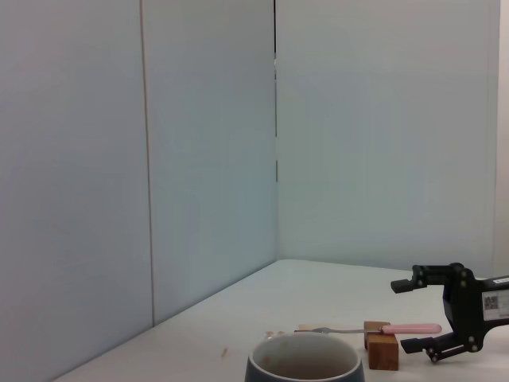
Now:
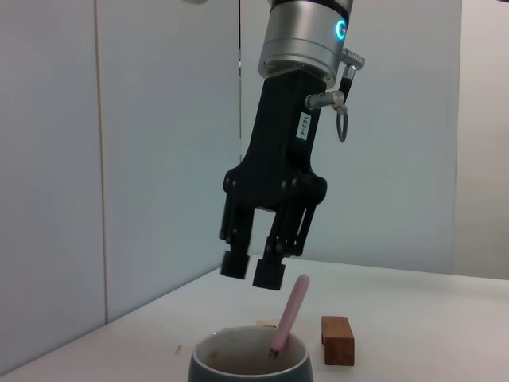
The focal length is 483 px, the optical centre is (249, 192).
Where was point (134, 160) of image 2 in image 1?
[178, 168]
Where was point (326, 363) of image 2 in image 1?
[370, 368]
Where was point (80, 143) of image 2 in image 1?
[130, 154]
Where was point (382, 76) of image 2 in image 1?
[419, 80]
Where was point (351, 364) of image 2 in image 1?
[396, 369]
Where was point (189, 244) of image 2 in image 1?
[229, 248]
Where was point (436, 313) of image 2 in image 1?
hidden
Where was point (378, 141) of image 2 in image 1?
[415, 145]
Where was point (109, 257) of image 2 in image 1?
[156, 262]
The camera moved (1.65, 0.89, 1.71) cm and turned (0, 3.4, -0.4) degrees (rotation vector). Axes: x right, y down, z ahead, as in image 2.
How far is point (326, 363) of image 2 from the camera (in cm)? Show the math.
Same point in image 1: (370, 368)
Lens distortion: small
With the camera's turn undone = (370, 368) rotated by (0, -3.4, 0.4) degrees = (339, 366)
Parallax in x = 339 − 326 = 13 px
Pixels from centre = 339 − 249 = 90 px
Depth = (focal length × move right − pixels from centre × move ahead) / parallax = (483 × 1.65 − 90 × 1.71) / 13 = (796.95 − 153.9) / 13 = 643.05 / 13 = 49.5 cm
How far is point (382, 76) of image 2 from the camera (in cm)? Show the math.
Same point in image 1: (419, 80)
Lens distortion: small
With the camera's turn undone = (419, 80) rotated by (0, -3.4, 0.4) degrees = (388, 83)
Parallax in y = 83 − 76 = 7 px, too small to triangulate
Depth ≈ 87.2 cm
